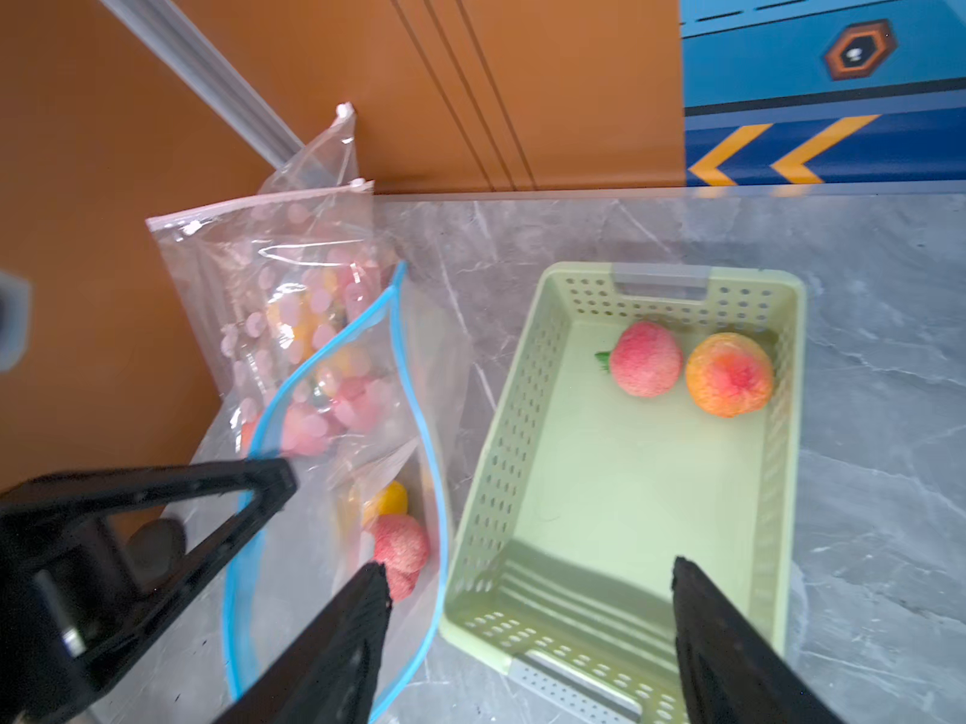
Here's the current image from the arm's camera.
| fingertips to the pink peach near (399, 543) | 30.6 centimeters |
| L/R offset from the jaws to the green perforated basket near (507, 426) | 2.0 centimeters left |
| jaw tips to the green perforated basket near (507, 426) forward along the gripper's pointing direction | 22.3 centimeters |
